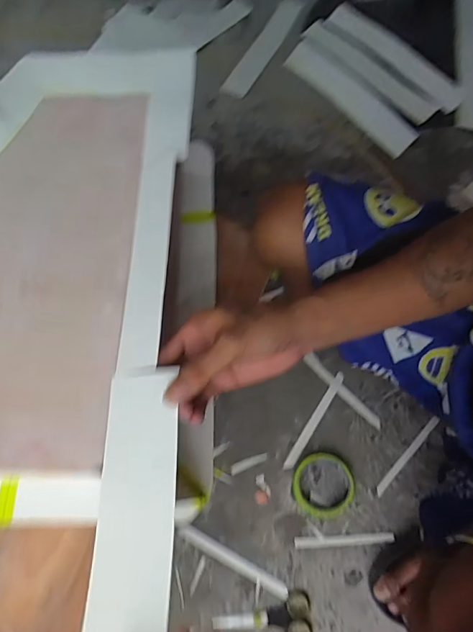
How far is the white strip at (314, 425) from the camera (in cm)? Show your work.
Edges: (341, 374), (285, 470)
Real size ~ 18.8 cm
Size in the image = sqrt((341 - 285)**2 + (470 - 374)**2) = 111 px
Focal length ~ 420 px
Distance = focal length * real size / size in the image = 420 * 18.8 / 111 = 71.1 cm
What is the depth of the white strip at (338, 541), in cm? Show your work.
Edges: (294, 544), (395, 537)
Real size ~ 15.4 cm
Size in the image = sqrt((395 - 294)**2 + (544 - 537)**2) = 101 px
Distance = focal length * real size / size in the image = 420 * 15.4 / 101 = 64.0 cm
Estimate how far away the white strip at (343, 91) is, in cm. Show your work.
Edges: (294, 50), (408, 147)
Real size ~ 32.6 cm
Size in the image = sqrt((408 - 294)**2 + (147 - 50)**2) = 150 px
Distance = focal length * real size / size in the image = 420 * 32.6 / 150 = 91.3 cm
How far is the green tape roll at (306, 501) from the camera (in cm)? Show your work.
Edges: (323, 451), (323, 519)
Real size ~ 10.6 cm
Size in the image = 519 - 451 = 68 px
Distance = focal length * real size / size in the image = 420 * 10.6 / 68 = 65.5 cm
